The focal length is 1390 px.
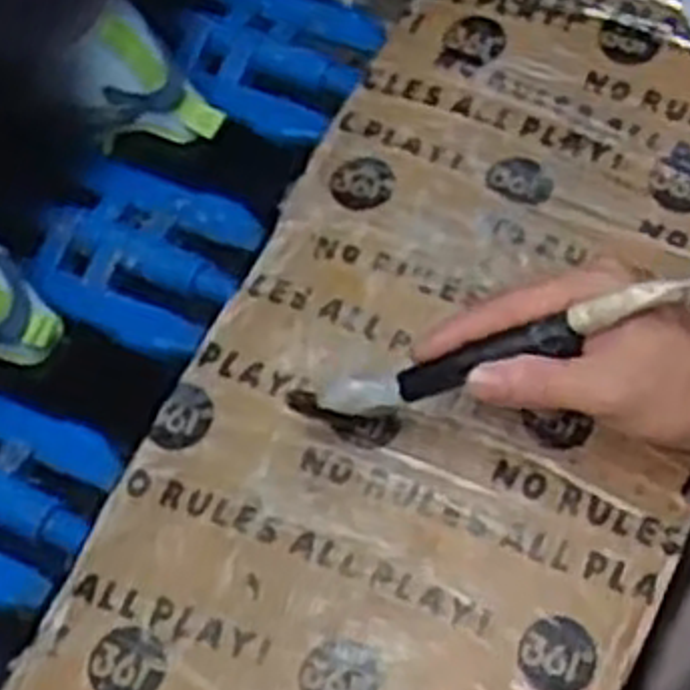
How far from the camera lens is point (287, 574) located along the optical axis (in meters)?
0.636

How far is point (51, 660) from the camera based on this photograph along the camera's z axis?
2.106 ft

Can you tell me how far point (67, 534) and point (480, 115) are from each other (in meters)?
0.292

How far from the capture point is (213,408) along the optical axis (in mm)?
673

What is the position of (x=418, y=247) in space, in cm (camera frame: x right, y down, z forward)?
(3.6, -4.8, 69.2)

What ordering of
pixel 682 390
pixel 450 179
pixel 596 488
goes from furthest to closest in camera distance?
pixel 450 179 > pixel 596 488 > pixel 682 390

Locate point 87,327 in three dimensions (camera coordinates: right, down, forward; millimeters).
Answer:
(-133, -10, 750)

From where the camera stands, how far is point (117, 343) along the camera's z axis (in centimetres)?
74.3

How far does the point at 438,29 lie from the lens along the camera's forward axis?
74.2cm

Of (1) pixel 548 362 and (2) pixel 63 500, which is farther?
(2) pixel 63 500

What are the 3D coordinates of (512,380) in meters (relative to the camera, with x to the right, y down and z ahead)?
(0.071, 0.015, 0.588)

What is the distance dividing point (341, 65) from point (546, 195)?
0.526 ft

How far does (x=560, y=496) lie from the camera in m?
0.633

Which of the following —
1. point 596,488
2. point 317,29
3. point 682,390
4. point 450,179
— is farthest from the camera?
point 317,29

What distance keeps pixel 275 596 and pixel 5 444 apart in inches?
7.04

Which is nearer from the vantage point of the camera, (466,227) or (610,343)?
(610,343)

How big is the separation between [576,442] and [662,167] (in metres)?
0.154

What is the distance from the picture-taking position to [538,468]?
0.638 m

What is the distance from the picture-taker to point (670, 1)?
732 mm

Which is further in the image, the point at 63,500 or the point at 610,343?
the point at 63,500

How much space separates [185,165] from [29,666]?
0.908 ft

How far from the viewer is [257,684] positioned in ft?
2.037

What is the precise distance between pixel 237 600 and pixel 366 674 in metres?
0.066
